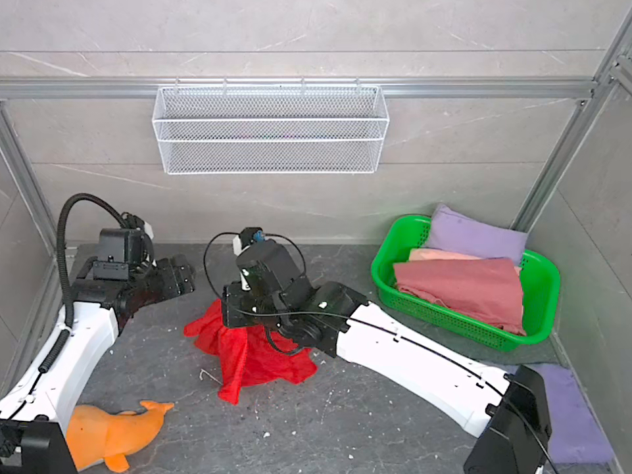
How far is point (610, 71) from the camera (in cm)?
89.5
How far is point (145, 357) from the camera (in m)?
1.020
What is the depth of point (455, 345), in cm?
103.9
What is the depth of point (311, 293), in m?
0.622
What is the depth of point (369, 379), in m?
0.988
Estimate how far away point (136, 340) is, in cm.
104.8
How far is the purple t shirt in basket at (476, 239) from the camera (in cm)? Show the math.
Opposite edges: (429, 222), (524, 256)
Physical span ≈ 22.4 cm
Apparent span = sqrt((524 - 429)^2 + (256 - 222)^2) = 101 px
Focal length ≈ 480 px
Depth = focal length * physical span / apparent span = 480 * 22.4 / 101 = 106.5 cm
